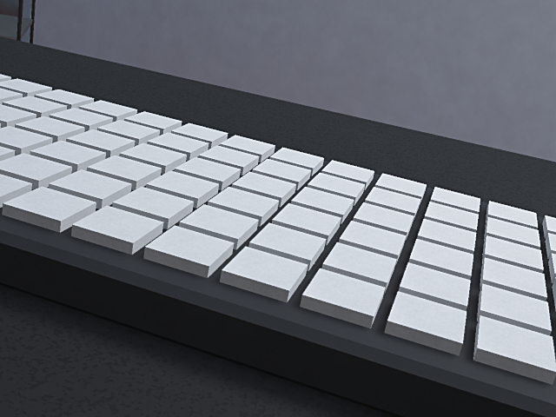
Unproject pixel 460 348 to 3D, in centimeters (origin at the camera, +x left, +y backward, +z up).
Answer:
(-3.8, -14.9, -2.9)

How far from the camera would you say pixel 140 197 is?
0.193 m

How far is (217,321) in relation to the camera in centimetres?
15.3

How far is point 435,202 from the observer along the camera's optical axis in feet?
0.783

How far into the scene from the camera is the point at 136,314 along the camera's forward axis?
0.521 feet

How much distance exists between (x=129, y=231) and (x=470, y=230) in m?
0.105

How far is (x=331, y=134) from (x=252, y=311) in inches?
9.07

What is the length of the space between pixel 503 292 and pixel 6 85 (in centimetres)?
20.1

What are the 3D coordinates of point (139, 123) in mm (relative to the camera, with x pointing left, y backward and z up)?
(51, -263, 31)

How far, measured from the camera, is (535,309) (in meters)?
0.171

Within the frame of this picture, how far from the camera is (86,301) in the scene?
162 mm

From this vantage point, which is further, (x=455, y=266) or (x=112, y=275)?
(x=455, y=266)

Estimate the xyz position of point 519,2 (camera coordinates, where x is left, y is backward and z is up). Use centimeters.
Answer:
(-71.5, -213.3, 61.2)

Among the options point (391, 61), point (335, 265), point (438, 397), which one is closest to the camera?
point (438, 397)

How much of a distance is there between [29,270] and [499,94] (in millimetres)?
2213

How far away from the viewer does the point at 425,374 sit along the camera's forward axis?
5.64 inches

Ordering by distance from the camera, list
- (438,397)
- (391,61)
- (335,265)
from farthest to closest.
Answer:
(391,61)
(335,265)
(438,397)

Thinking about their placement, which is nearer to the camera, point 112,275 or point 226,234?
point 112,275

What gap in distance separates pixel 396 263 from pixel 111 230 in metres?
0.074

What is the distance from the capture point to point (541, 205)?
1.045 feet

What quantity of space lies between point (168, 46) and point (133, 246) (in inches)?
110.81

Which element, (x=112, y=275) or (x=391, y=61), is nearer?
(x=112, y=275)

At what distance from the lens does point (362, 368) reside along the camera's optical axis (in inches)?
5.76
